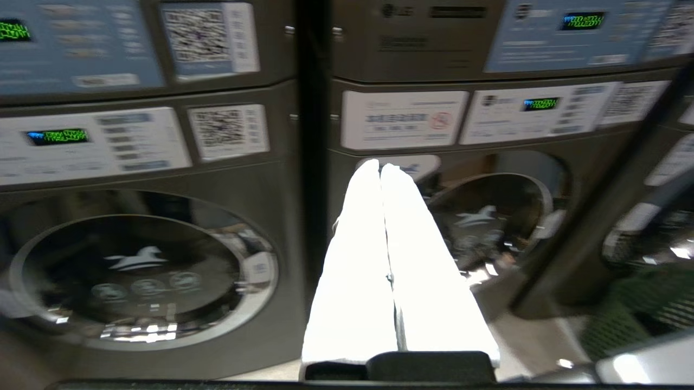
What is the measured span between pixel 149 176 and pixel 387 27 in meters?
0.42

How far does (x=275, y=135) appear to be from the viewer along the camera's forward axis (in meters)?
0.57

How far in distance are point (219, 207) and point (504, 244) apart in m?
0.71

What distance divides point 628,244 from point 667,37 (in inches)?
27.10

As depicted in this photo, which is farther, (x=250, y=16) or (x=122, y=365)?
(x=122, y=365)

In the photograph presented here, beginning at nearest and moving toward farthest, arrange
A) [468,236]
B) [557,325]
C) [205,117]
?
[205,117] → [468,236] → [557,325]

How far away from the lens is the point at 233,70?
1.556 ft

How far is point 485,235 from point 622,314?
61.7cm

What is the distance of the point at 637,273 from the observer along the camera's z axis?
1.17 metres

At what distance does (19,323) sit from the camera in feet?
2.50

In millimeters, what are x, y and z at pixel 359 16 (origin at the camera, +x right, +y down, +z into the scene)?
(17, -239, 459)

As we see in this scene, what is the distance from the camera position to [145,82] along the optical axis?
17.81 inches

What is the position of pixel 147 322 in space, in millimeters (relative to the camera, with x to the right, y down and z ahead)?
(-481, 295, 857)

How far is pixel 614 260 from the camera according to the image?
1100 mm

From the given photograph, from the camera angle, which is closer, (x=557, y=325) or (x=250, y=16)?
(x=250, y=16)

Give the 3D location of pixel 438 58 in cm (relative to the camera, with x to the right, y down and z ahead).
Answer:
(13.2, -20.3, 50.7)

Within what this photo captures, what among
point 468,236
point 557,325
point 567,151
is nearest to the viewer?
point 567,151

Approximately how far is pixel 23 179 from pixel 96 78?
21.6 centimetres

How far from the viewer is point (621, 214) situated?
0.92 metres

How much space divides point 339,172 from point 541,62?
1.205ft

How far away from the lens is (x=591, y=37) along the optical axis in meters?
0.53

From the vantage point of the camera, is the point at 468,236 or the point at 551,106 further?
the point at 468,236

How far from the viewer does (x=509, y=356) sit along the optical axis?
4.077 ft
